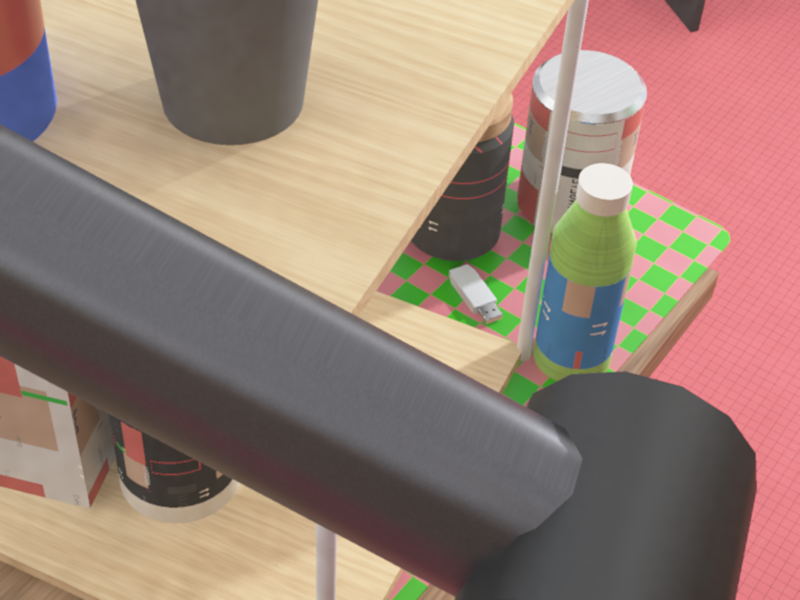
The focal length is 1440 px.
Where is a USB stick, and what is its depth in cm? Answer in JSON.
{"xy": [475, 293], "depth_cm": 94.1}
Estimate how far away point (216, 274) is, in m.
0.350
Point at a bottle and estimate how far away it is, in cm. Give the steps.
Location: (587, 276)
Opposite edges: (547, 265), (628, 281)
Size in the image = √((628 − 547)² + (281 − 265)²) = 83 px
Physical size ≈ 4.8 cm
Distance = focal length × physical size ÷ size in the image = 1440 × 4.8 ÷ 83 = 83.3 cm
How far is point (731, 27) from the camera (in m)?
2.294
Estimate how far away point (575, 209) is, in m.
0.823
